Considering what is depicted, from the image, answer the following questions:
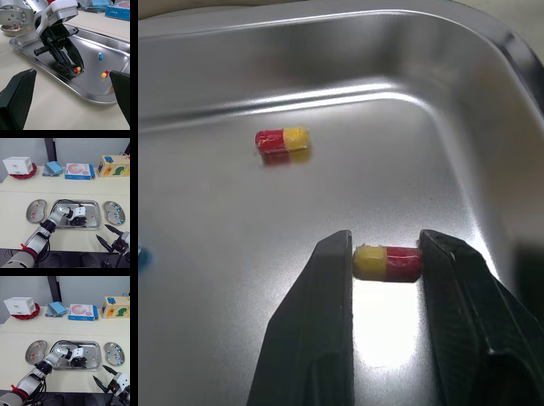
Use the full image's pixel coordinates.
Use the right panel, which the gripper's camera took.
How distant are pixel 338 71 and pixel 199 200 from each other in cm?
6.7

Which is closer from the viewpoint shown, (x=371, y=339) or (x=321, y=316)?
(x=321, y=316)

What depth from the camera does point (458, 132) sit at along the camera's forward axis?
0.394 feet

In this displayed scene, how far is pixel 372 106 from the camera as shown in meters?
0.135

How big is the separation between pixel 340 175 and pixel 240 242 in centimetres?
3.9

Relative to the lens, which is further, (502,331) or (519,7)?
(519,7)

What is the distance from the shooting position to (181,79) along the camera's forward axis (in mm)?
131

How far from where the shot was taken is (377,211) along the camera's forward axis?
11.4cm

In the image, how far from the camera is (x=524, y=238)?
9.5 cm

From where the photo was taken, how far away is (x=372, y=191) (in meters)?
0.118

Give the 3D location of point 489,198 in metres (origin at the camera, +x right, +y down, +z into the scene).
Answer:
(0.045, -0.001, 0.106)

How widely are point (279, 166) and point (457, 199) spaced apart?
61 millimetres

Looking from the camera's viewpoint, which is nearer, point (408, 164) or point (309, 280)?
point (309, 280)

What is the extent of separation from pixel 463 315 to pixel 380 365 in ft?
0.113

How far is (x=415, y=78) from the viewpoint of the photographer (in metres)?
0.130

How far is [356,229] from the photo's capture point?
4.37 inches

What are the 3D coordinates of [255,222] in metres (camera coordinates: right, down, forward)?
(-0.027, 0.006, 0.115)
